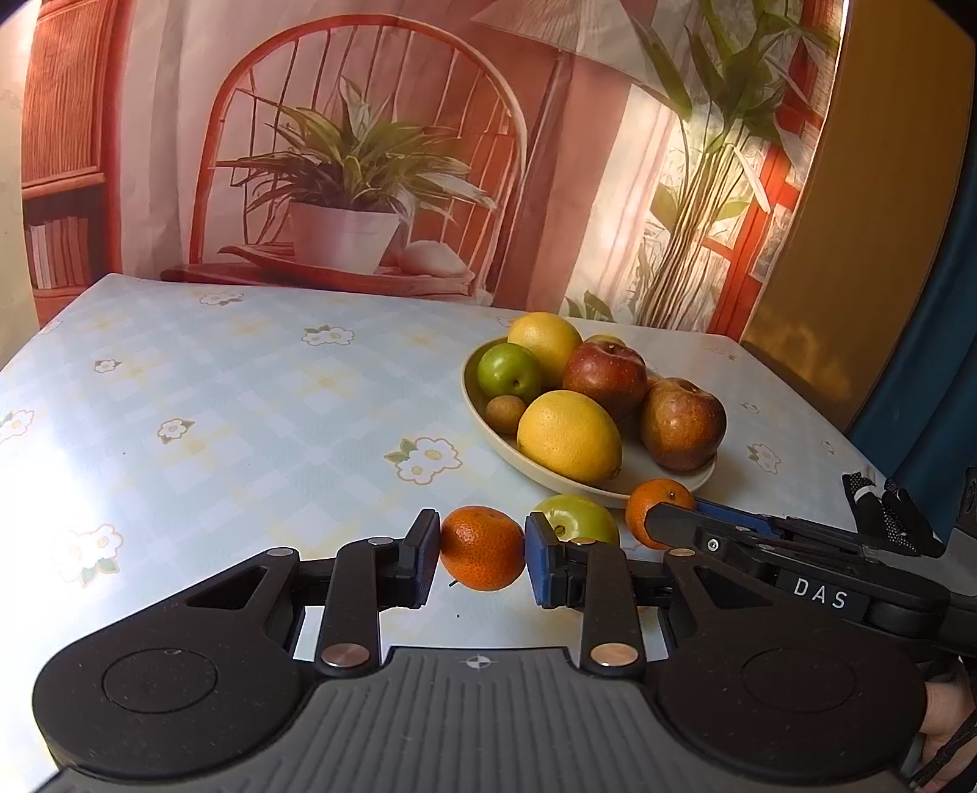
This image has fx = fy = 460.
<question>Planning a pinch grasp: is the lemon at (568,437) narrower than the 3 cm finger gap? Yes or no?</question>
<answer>no</answer>
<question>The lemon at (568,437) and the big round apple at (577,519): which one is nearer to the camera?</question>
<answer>the big round apple</answer>
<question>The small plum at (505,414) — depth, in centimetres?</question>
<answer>29.2 cm</answer>
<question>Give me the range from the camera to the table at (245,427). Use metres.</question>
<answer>0.259 m</answer>
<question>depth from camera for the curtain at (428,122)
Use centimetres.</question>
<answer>45.7 cm</answer>
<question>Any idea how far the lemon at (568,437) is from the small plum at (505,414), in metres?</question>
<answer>0.058 m</answer>
